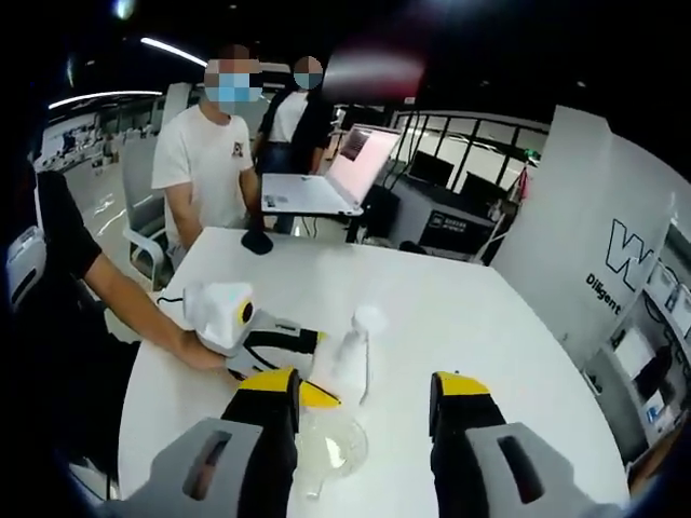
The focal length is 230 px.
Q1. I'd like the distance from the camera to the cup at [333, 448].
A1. roughly 225 millimetres

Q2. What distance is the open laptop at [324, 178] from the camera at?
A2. roughly 807 millimetres

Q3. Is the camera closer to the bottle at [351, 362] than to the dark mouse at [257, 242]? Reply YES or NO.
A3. YES

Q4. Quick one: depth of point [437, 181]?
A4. roughly 2645 millimetres

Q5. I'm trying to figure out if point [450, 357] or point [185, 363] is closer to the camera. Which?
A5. point [185, 363]

